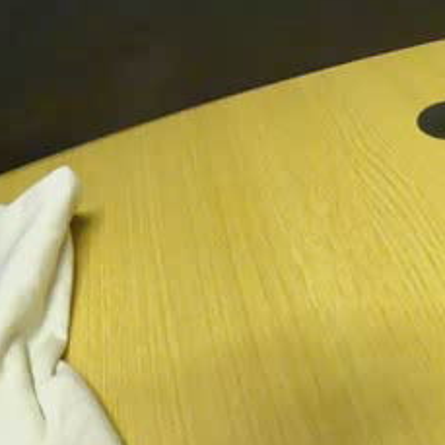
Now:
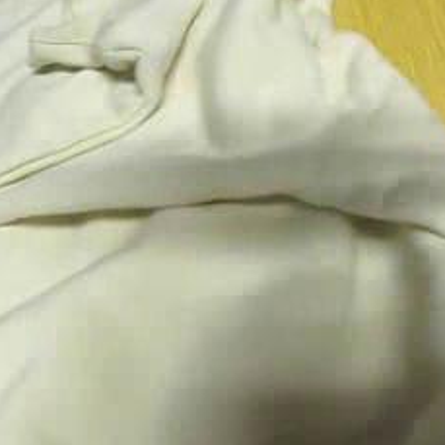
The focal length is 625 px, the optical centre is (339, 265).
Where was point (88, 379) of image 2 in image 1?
out of view
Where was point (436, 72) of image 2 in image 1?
[141, 383]
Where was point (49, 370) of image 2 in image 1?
out of view
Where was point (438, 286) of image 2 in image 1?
out of view
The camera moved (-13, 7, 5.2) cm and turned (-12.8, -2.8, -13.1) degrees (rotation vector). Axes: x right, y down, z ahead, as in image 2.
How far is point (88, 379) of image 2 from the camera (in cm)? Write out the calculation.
In image 1: out of view, so can't triangulate
Depth by eye: about 16.5 cm
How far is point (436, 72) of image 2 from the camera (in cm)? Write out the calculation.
In image 1: (141, 383)
Lens distortion: too large to triangulate
Depth by eye: about 25.3 cm
